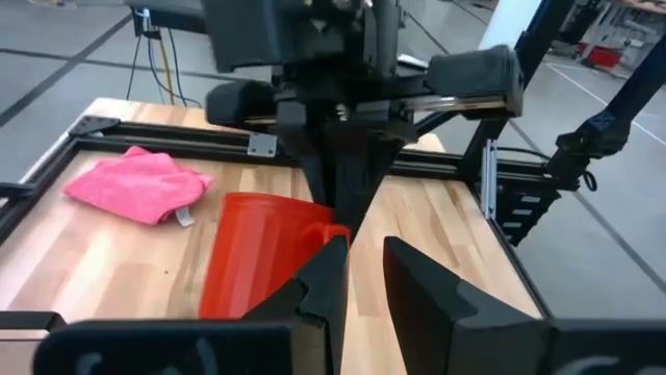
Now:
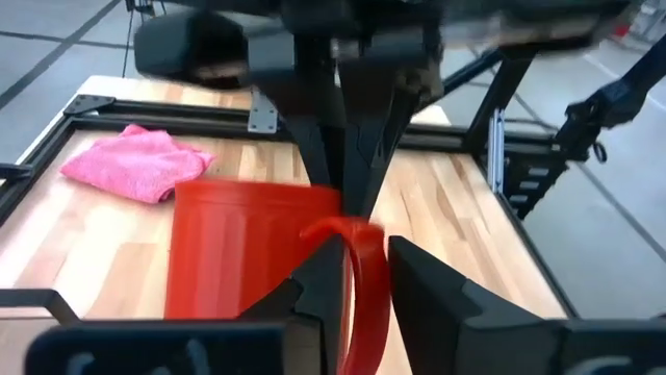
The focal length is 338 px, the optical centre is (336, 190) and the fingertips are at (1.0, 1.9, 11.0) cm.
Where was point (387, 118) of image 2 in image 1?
[366, 160]
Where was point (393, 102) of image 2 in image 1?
[369, 150]
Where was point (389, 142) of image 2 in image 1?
[374, 175]
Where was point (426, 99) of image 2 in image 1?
[401, 145]
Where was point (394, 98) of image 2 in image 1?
[369, 147]
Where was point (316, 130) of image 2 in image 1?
[317, 165]
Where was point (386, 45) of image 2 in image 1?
[365, 112]
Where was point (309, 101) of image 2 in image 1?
[313, 145]
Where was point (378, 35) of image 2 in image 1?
[361, 104]
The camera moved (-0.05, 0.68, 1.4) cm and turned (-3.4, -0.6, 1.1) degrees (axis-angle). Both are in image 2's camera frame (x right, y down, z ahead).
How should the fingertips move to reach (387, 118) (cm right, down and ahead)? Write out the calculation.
Match in image 1: (366, 160)
Lens distortion: small
Corrected for the turn = (366, 160) rotated by (3.4, 0.6, -1.1) degrees = (369, 139)
Shift in y = 139 − 118 = 21 px
Pixels from centre = 139 − 190 = -51 px
Depth = (focal length × move down − pixels from centre × move ahead) ÷ shift = (338 × 0.68 − (-51) × 1.4) ÷ 21 = (229.84 − (-71.4)) ÷ 21 = 301.24 ÷ 21 = 14.3 cm
Right of the camera = (x − centre x) × depth ÷ focal length = (387 − 336) × 14.3 ÷ 338 = 2.2 cm
Down from the camera = (y − centre y) × depth ÷ focal length = (118 − 190) × 14.3 ÷ 338 = -3.0 cm
Offset = (right, down, depth) − fingertips = (2.2, -3.0, 14.3) − (1.0, 1.9, 11.0) = (1.2, -4.9, 3.3) cm
If I closed now, would that point be between the fingertips? no
